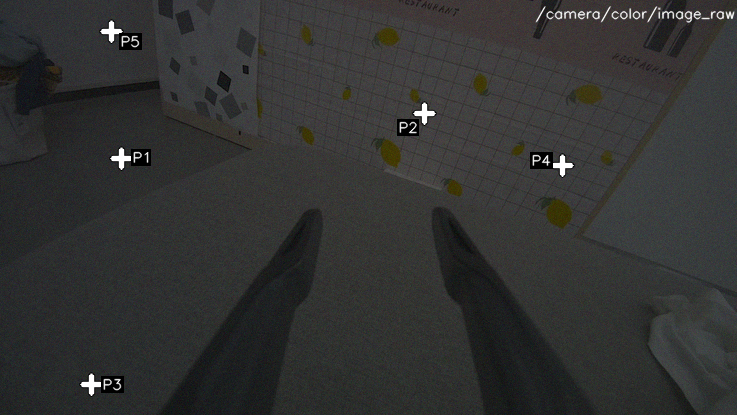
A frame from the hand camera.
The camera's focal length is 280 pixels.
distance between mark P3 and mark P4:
1.041m.
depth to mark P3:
0.171m.
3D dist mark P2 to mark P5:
1.524m.
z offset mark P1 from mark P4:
0.137m.
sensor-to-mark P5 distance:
1.264m.
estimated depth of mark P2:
0.913m.
